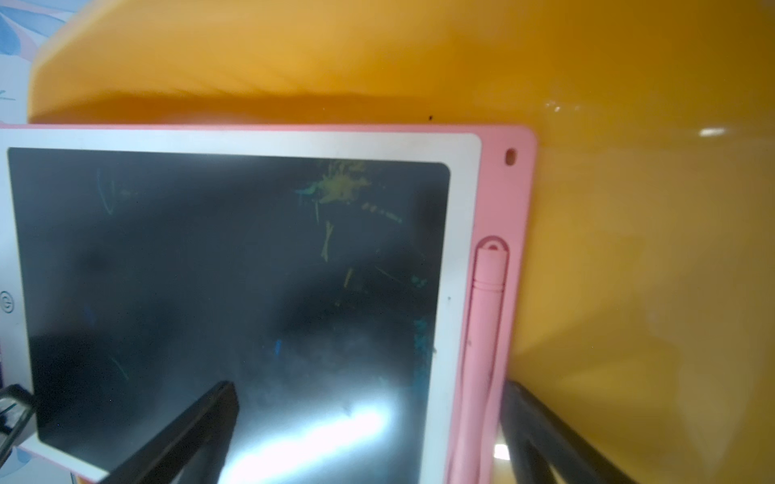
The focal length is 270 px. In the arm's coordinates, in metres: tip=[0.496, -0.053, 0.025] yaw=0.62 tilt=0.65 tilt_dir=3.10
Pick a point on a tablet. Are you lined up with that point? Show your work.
Tablet: pixel (262, 257)
Spot straight below the gripper: (374, 397)
Error right in the picture: about -0.040 m
Error up in the picture: about 0.044 m
Picture right, in the arm's axes = (cos(yaw), sin(yaw)) = (cos(0.62), sin(0.62)) = (0.814, 0.581)
Picture up, in the arm's axes = (-sin(yaw), cos(yaw)) = (-0.581, 0.814)
Move = error right * picture right + error up * picture up = -0.040 * (0.814, 0.581) + 0.044 * (-0.581, 0.814) = (-0.058, 0.013) m
Goal = tip + move = (0.496, -0.053) + (-0.058, 0.013) = (0.438, -0.040) m
Length of the move = sqrt((-0.058)^2 + 0.013^2) = 0.059 m
Lined up (within 0.02 m)? 0.059 >= 0.02, so no
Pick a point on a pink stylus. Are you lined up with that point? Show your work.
Pink stylus: pixel (491, 261)
Spot straight below the gripper: (374, 397)
Error right in the picture: about 0.035 m
Error up in the picture: about 0.047 m
Picture right, in the arm's axes = (cos(yaw), sin(yaw)) = (cos(0.62), sin(0.62)) = (0.814, 0.581)
Picture up, in the arm's axes = (-sin(yaw), cos(yaw)) = (-0.581, 0.814)
Move = error right * picture right + error up * picture up = 0.035 * (0.814, 0.581) + 0.047 * (-0.581, 0.814) = (0.001, 0.059) m
Goal = tip + move = (0.496, -0.053) + (0.001, 0.059) = (0.497, 0.006) m
Length of the move = sqrt(0.001^2 + 0.059^2) = 0.059 m
Lined up (within 0.02 m)? 0.059 >= 0.02, so no
